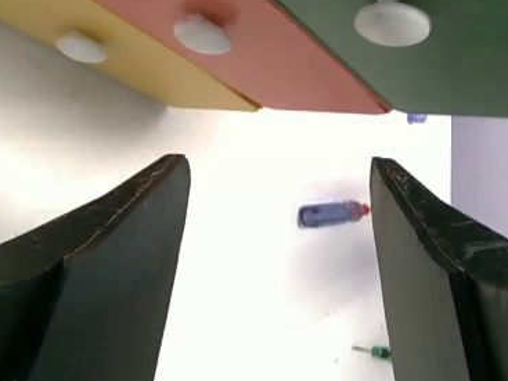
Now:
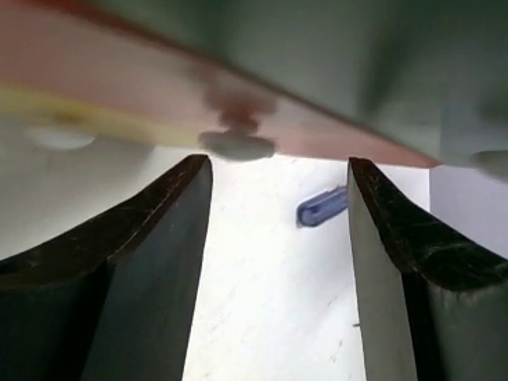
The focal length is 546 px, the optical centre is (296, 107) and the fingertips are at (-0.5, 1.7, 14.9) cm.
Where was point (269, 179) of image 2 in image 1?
[271, 176]
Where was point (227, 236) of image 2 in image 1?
[217, 235]
